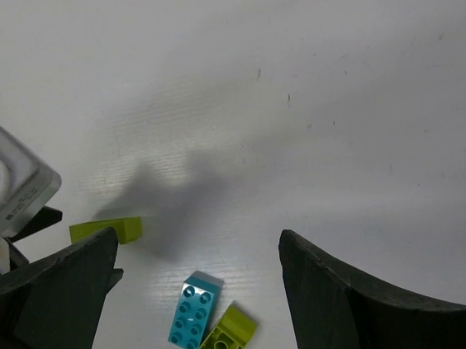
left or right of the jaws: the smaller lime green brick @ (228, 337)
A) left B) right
B
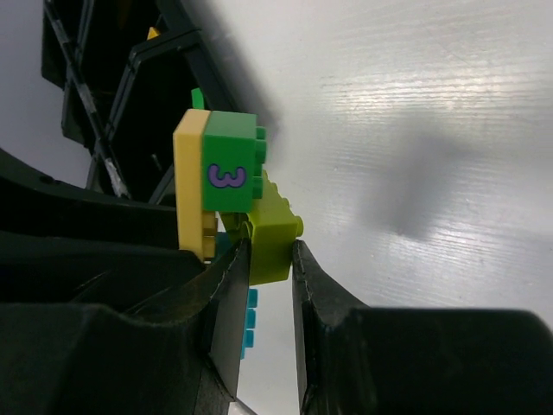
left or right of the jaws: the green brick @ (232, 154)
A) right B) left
B
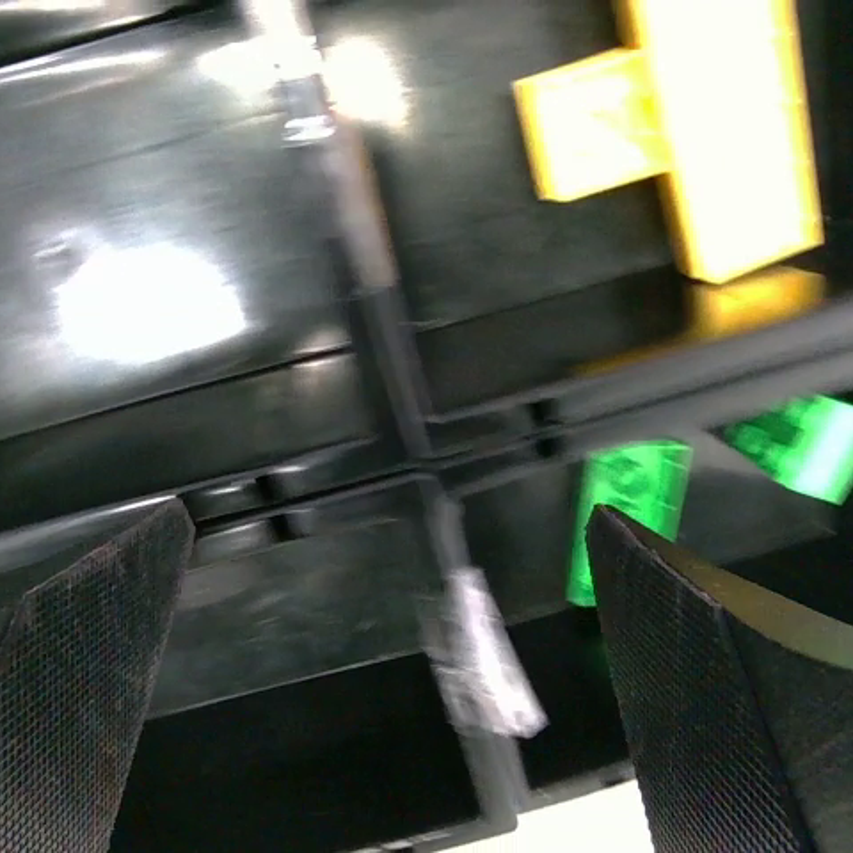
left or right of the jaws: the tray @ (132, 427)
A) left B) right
A
